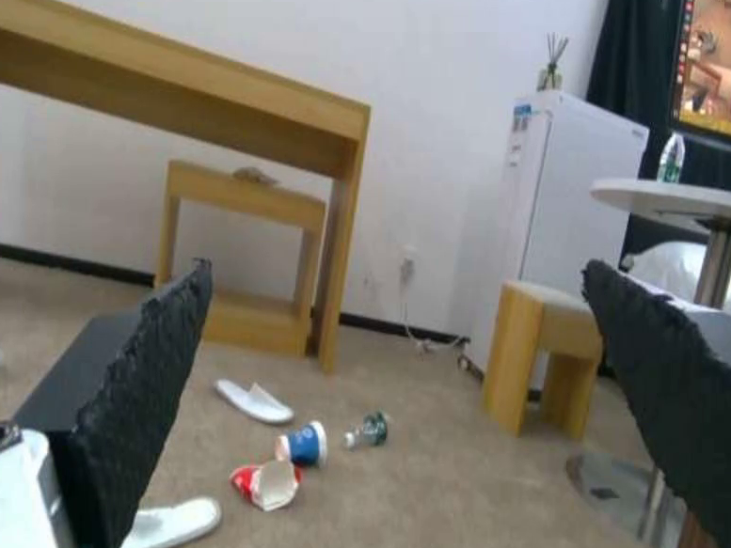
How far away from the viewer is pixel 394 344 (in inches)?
89.51

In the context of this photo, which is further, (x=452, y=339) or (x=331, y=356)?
(x=452, y=339)

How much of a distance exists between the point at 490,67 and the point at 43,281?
221.8 centimetres

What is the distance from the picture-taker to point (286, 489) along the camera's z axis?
0.98 metres

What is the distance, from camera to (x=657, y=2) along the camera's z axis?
2.60 meters

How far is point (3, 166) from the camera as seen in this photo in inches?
74.79

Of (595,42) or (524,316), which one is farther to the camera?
(595,42)

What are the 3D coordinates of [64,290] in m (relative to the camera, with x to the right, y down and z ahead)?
(-1.197, 0.051, 1.789)

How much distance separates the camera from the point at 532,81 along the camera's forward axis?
2473 millimetres

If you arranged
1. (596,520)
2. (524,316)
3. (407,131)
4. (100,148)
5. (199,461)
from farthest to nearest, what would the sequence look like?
1. (407,131)
2. (100,148)
3. (524,316)
4. (596,520)
5. (199,461)

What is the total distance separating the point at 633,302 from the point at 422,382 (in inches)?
72.53

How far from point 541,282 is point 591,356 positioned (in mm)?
319

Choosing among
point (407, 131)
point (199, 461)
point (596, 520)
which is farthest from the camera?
point (407, 131)

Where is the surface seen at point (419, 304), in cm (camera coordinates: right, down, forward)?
(29.0, 12.2, 245.8)

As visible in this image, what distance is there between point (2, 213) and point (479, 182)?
7.352 feet

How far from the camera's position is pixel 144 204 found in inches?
81.37

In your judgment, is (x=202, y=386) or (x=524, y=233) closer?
(x=202, y=386)

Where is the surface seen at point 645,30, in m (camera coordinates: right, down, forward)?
(1.607, -1.049, 2.591)

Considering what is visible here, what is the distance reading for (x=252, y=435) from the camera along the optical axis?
3.961 ft

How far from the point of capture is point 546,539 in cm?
114.0

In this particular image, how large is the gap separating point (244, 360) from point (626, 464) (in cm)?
143.0

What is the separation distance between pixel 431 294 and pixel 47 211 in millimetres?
1838

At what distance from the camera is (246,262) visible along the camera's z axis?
2.20 meters
